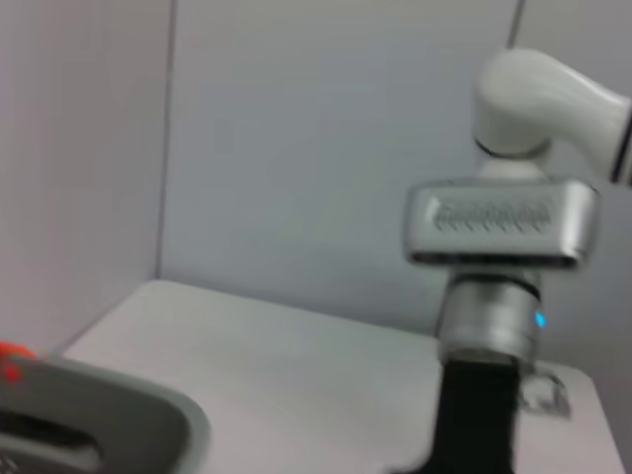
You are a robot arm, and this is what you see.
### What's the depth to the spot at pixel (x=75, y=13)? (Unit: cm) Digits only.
59.4

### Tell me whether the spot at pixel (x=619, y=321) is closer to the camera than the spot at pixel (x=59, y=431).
no

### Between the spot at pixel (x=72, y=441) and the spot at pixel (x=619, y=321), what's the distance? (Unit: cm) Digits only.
66.9

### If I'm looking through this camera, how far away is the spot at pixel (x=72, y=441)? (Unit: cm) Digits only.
40.4

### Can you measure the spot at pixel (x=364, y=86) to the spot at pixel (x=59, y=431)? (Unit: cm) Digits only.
51.4

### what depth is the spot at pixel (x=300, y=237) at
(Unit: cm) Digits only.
84.6

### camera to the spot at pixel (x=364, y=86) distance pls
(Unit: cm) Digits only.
76.6

